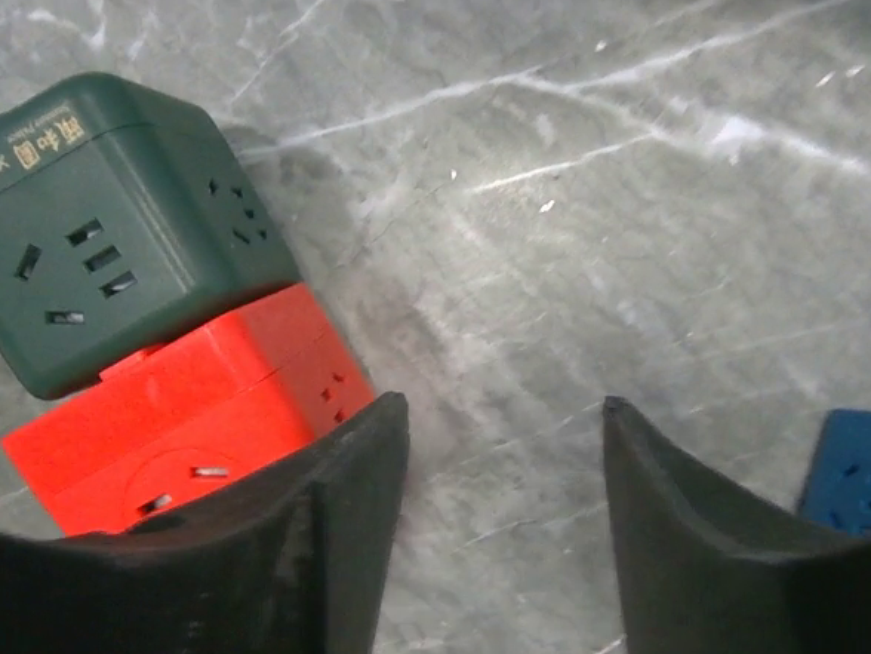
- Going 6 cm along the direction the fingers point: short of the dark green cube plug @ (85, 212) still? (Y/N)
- N
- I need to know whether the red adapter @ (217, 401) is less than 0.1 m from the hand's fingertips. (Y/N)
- Y
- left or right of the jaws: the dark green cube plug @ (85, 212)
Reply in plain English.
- Compared with the jaws, the dark green cube plug @ (85, 212) is off to the left.
